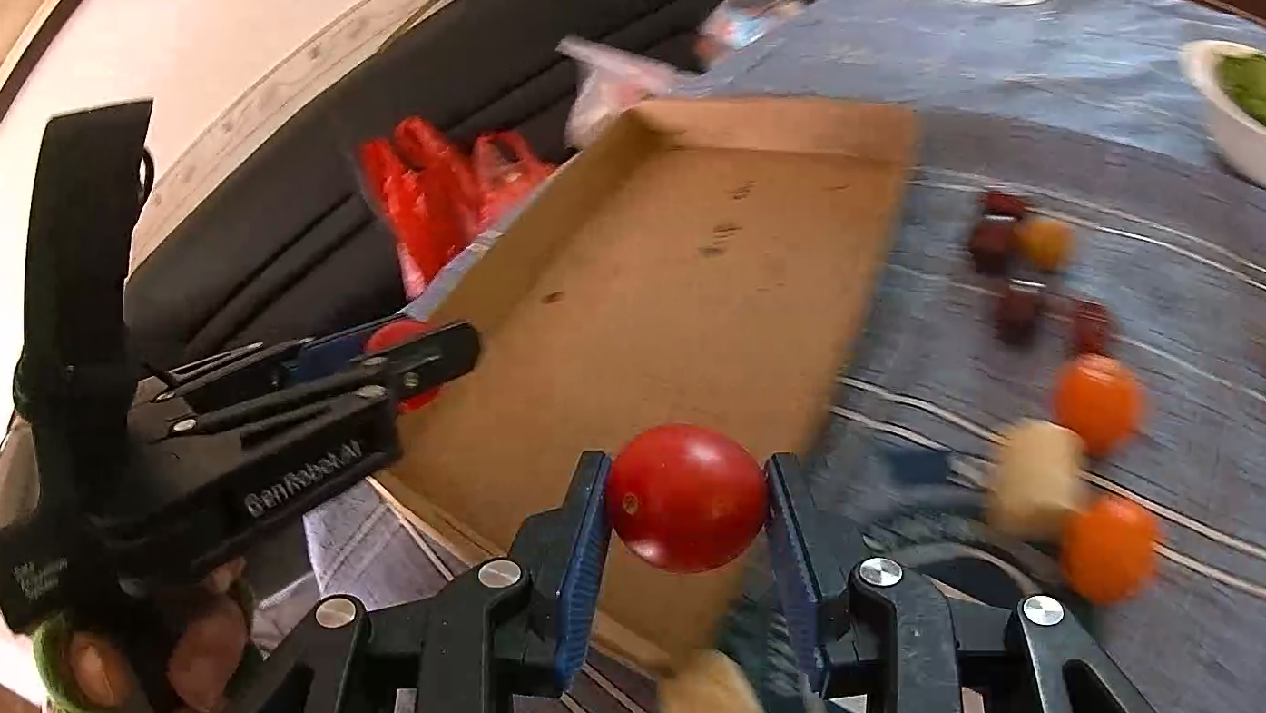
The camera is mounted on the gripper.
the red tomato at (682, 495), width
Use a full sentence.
The red tomato at (682, 495) measures 3.2 cm across.
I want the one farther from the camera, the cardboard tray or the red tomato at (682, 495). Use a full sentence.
Of the cardboard tray and the red tomato at (682, 495), the one with the larger depth is the cardboard tray.
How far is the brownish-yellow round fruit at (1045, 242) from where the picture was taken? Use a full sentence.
Relative to the camera, the brownish-yellow round fruit at (1045, 242) sits at a depth of 21.3 cm.
